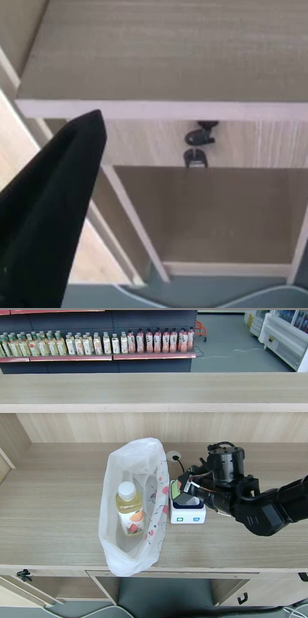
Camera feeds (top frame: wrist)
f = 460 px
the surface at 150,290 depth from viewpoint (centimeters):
106.1
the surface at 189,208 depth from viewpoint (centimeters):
101.1
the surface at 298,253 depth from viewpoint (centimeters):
83.4
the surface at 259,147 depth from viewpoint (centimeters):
50.7
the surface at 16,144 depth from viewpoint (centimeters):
55.0
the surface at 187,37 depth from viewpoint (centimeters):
47.1
